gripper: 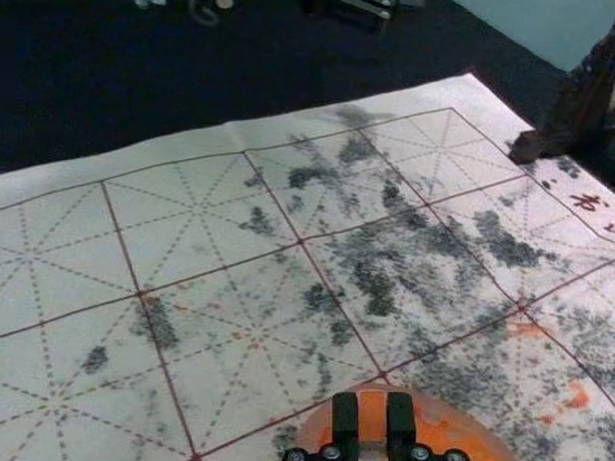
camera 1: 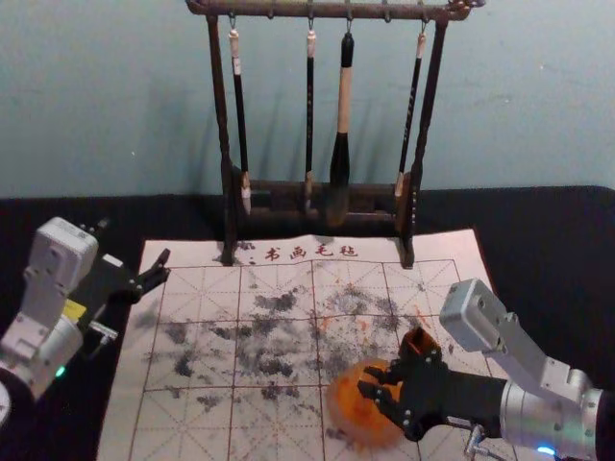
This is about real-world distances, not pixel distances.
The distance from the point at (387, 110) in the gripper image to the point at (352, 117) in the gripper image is 0.035 m.
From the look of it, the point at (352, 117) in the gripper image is 0.432 m from the camera.
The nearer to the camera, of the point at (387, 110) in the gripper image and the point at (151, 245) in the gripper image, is the point at (151, 245) in the gripper image.
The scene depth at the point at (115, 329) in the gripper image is 0.276 m.
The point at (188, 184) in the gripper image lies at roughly 0.359 m from the camera.
